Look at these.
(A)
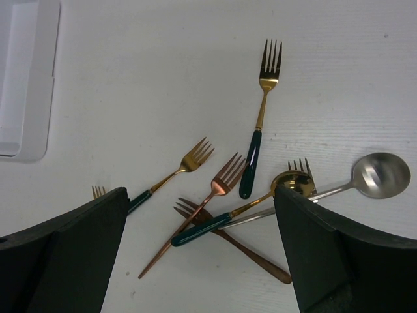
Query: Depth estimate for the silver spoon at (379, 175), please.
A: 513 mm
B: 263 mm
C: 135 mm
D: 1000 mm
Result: B
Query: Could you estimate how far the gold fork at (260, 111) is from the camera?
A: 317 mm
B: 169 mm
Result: A
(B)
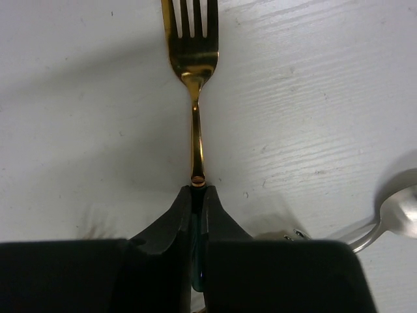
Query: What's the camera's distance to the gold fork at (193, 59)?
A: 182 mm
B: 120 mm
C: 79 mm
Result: B
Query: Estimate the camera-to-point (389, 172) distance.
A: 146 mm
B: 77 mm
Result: A
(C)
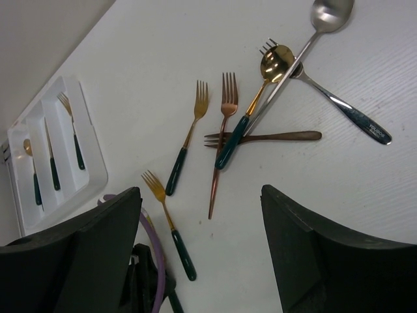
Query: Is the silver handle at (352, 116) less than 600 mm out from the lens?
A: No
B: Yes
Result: B
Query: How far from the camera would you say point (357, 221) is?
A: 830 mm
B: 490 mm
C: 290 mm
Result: C
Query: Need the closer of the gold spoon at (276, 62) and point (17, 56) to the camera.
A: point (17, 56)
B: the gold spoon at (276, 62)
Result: B
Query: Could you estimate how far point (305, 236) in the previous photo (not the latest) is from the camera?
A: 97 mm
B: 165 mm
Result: B
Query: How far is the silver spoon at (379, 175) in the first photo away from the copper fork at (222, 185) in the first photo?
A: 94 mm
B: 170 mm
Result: B
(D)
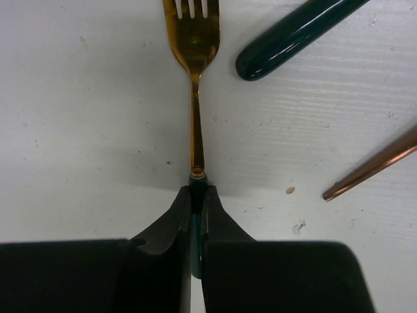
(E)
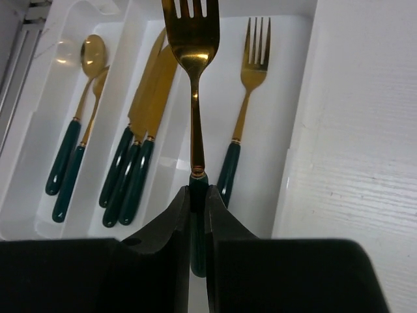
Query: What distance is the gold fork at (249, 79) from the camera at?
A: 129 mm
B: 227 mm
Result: B
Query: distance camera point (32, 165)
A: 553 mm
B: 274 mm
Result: B
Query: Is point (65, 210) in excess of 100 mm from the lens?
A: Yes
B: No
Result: A
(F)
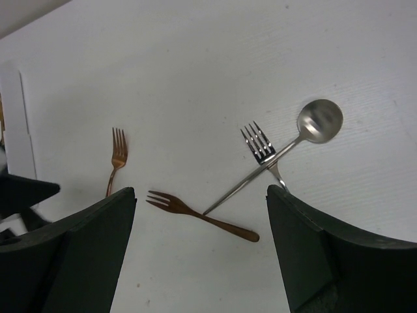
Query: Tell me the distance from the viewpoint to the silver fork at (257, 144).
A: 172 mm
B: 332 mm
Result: B
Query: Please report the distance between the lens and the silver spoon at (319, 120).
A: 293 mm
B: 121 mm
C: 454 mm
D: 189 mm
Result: A
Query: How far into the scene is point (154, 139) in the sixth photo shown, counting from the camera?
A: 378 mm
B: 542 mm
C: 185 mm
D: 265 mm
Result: A
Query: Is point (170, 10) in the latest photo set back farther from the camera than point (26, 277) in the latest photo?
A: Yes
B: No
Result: A
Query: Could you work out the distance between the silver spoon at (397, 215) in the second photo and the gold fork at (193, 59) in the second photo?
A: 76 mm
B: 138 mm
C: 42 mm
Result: B
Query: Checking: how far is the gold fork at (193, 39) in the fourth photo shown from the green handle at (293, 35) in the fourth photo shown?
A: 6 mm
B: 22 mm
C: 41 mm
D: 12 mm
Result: C
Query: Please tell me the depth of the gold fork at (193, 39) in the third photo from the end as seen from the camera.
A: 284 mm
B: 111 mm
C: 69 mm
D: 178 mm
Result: B
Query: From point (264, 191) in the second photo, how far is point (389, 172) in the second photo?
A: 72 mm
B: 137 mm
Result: A
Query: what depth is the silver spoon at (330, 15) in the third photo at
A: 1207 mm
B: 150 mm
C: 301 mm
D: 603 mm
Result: C
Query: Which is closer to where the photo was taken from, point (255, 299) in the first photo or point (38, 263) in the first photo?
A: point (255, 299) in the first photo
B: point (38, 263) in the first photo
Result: B
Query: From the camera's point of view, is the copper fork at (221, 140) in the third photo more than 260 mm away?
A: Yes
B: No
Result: A
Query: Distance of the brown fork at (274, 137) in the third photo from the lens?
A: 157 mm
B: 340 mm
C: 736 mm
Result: B
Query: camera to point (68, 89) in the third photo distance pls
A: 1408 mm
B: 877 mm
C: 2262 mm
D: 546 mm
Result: D
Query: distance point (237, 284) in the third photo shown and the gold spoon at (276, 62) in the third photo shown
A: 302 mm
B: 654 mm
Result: A
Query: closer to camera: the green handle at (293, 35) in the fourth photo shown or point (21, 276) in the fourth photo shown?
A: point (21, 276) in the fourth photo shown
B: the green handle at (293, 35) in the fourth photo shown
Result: A
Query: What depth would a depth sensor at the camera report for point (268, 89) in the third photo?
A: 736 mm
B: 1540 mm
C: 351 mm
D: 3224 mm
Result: C
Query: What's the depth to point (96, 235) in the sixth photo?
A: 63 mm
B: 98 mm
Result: B
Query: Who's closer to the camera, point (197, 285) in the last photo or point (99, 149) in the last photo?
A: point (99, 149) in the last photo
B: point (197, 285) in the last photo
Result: B
